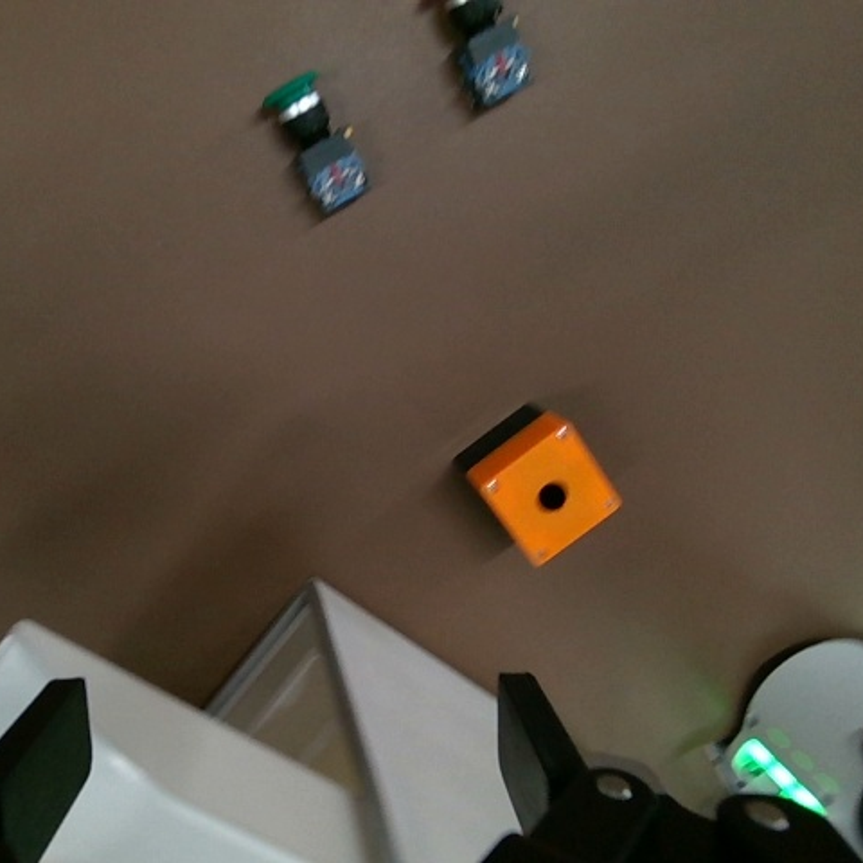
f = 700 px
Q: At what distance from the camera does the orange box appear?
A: 0.466 m
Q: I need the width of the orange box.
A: 0.074 m
